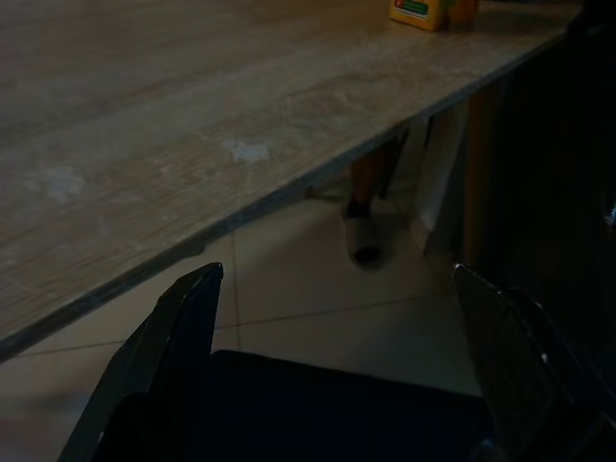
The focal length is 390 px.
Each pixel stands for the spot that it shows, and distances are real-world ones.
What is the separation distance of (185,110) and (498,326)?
0.272 meters

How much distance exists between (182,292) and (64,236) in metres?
0.136

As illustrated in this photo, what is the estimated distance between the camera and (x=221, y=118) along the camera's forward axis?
287mm

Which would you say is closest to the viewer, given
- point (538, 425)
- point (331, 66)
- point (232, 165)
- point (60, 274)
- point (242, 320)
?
point (538, 425)

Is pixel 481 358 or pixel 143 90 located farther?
pixel 143 90

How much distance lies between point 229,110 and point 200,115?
0.072ft

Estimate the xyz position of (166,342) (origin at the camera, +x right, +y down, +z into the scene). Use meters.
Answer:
(-0.026, 0.021, 0.074)

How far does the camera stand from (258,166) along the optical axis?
242 millimetres

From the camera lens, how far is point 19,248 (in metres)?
0.183

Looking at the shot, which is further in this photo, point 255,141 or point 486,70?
point 486,70

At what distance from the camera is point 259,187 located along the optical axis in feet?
0.742

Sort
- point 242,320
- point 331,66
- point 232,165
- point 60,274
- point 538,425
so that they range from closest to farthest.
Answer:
point 538,425, point 60,274, point 232,165, point 331,66, point 242,320

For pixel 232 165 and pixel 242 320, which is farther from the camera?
pixel 242 320

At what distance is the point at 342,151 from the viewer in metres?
0.257

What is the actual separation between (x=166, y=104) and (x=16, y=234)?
0.153m

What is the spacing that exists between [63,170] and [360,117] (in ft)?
0.650

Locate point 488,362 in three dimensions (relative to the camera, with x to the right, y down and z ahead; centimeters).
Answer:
(4.2, 3.1, 9.0)

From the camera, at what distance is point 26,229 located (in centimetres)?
19.3

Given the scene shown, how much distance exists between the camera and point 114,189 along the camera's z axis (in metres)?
0.221

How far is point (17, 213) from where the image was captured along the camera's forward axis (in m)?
0.203

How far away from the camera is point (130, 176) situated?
230mm

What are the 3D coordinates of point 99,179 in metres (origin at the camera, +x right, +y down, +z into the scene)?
(-0.119, -0.028, 0.227)
